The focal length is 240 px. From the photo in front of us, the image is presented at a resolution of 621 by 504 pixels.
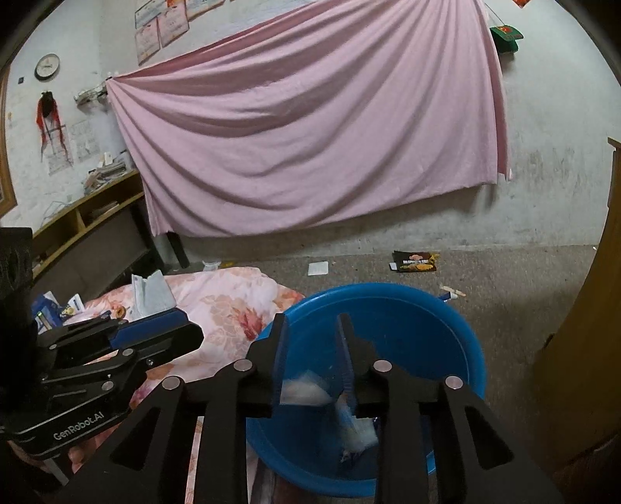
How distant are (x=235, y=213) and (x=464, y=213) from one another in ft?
3.508

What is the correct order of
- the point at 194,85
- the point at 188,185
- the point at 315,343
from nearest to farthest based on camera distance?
the point at 315,343
the point at 194,85
the point at 188,185

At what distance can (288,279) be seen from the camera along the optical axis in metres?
1.132

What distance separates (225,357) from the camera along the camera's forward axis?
0.246m

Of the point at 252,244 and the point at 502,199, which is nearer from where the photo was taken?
the point at 502,199

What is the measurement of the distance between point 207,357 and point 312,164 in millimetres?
851

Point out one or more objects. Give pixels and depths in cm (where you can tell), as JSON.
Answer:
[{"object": "floral quilt", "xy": [233, 306], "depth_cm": 30.1}, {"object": "white tissue wad", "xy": [304, 391]}, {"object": "blue plastic basin", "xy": [419, 314], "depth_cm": 27.8}, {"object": "black snack packet", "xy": [414, 261], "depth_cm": 104.2}]

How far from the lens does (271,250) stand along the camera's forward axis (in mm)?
1274

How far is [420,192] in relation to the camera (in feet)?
2.831

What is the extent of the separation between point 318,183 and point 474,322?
0.815m

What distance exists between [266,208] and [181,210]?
47.4 cm

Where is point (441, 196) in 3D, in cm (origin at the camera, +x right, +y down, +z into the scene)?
(59.5, -27.6, 91.7)

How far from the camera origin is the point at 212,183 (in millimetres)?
987

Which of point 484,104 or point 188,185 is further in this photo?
point 188,185

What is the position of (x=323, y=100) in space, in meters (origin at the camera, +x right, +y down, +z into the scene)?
(0.060, -0.611, 0.772)

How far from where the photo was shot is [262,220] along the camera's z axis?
1053mm

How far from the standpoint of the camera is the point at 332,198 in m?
0.947

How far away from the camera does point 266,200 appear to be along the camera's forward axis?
1003mm
